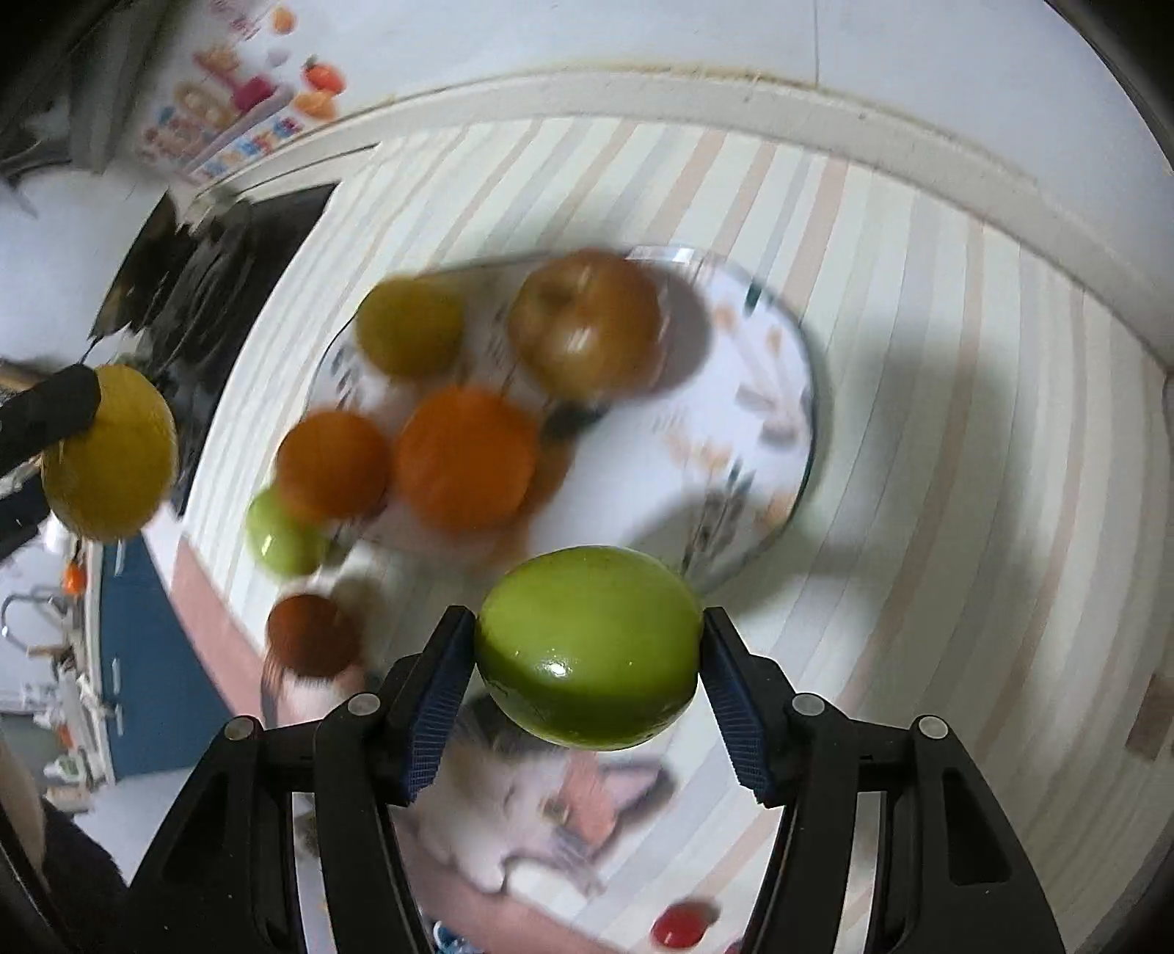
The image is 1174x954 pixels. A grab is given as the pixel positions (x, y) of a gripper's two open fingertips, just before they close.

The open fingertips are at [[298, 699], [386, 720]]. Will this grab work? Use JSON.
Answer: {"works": false, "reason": "misses"}

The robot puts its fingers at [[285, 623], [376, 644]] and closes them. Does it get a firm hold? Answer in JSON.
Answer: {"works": true}

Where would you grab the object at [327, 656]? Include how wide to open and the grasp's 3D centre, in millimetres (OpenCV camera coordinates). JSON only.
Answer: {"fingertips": [[317, 575], [336, 699]], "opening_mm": 72, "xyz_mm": [-146, 78, 218]}

